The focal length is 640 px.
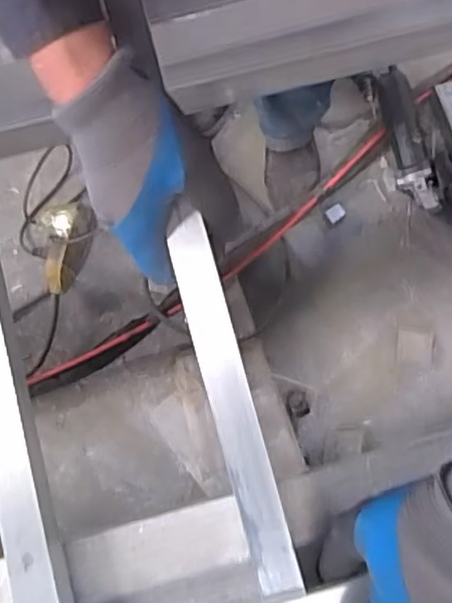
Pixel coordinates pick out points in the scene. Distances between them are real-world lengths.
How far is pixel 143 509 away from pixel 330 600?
0.744 meters

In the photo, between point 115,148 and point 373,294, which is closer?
point 115,148

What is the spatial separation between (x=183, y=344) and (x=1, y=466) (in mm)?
738

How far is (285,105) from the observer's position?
1020 millimetres

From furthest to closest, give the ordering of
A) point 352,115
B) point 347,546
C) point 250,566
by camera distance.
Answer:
point 352,115 > point 250,566 > point 347,546

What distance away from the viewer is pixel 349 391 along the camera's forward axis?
1.077 metres

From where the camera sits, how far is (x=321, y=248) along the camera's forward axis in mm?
1139

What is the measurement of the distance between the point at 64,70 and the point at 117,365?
80.3 cm

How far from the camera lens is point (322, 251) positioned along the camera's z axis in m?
1.138

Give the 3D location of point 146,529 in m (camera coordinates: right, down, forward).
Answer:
(-0.050, 0.144, 0.401)

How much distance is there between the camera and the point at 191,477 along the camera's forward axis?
1.065 meters

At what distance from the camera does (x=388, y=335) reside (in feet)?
3.598

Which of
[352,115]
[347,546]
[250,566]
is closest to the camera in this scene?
[347,546]

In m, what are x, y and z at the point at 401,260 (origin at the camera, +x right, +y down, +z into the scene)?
(0.310, -0.072, 1.120)

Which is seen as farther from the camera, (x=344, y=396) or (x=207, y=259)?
(x=344, y=396)

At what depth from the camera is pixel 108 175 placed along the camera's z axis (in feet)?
1.261

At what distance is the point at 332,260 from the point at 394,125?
0.854 feet

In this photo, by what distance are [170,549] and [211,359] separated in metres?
0.123

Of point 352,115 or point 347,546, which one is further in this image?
point 352,115

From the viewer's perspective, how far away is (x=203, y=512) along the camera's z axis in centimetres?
40.3

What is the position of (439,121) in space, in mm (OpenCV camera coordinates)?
(388, -327, 1153)

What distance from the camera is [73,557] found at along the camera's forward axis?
1.307 feet

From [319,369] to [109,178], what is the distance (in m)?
0.767
